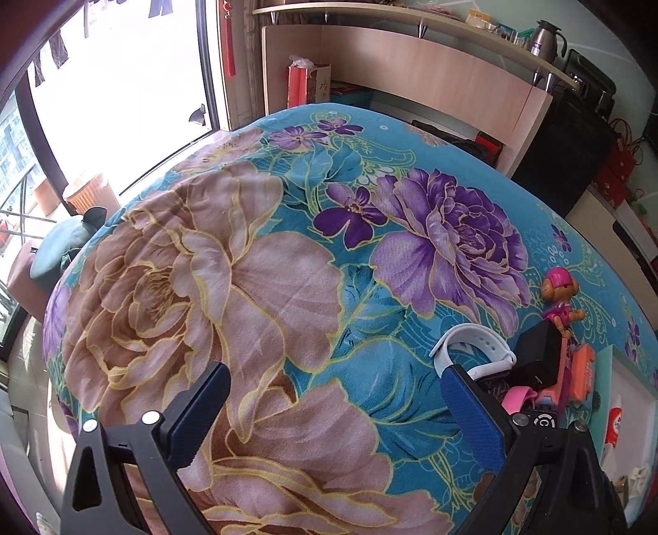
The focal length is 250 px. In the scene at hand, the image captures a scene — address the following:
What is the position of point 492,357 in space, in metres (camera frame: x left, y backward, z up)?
(-0.119, -0.157, -0.050)

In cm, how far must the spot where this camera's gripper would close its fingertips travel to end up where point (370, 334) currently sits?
4.6

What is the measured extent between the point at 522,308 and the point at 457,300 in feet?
0.26

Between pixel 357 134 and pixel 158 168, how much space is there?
4.385 ft

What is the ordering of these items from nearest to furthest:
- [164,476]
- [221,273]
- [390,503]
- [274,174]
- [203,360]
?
[164,476], [390,503], [203,360], [221,273], [274,174]

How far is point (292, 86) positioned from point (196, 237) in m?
1.24

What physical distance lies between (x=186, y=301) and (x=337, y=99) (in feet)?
4.68

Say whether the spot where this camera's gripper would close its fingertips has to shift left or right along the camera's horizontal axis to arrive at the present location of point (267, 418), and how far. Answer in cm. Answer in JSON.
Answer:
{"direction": "left", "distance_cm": 4.0}

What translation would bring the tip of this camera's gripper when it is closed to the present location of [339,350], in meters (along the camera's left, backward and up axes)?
(-0.004, -0.032, -0.005)

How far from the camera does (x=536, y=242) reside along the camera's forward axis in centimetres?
23.7

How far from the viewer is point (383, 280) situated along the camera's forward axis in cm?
19.4

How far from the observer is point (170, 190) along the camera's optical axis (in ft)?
0.67

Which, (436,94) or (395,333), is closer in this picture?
(395,333)

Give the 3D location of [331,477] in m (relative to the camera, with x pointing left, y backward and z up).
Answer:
(0.002, -0.121, -0.111)

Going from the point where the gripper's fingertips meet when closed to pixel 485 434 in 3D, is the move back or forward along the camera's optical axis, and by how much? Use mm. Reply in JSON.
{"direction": "back", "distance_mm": 67}

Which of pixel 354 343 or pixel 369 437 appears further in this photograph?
pixel 354 343

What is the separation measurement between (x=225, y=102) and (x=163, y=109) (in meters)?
0.46

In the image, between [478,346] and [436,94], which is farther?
[436,94]

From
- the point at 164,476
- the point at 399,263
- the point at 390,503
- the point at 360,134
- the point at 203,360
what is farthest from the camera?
the point at 360,134

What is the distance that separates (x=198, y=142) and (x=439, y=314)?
158.6 cm

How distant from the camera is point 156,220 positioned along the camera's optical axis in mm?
189

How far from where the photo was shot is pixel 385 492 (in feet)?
0.38

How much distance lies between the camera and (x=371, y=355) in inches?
6.37

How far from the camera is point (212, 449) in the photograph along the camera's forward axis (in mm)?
123

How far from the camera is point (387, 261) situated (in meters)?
0.20

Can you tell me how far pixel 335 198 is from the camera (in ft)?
0.73

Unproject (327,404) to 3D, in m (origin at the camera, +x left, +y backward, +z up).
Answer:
(0.004, -0.144, -0.070)
